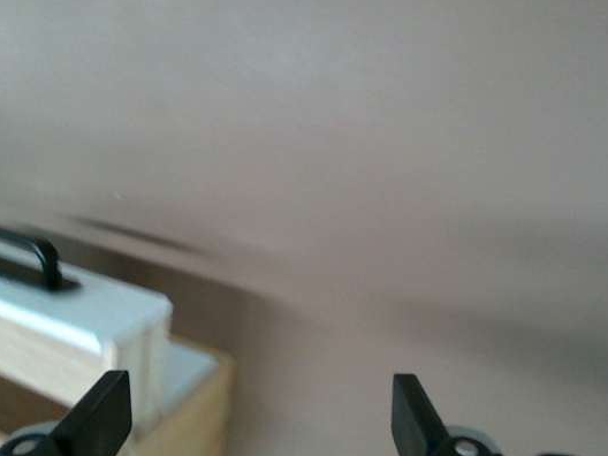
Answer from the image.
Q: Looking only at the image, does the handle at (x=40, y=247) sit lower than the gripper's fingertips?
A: no
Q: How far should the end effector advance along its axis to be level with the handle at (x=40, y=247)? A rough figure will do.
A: 17 centimeters
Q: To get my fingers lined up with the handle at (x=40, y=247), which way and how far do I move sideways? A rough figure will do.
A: 18 centimeters left
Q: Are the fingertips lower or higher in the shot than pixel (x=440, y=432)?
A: higher
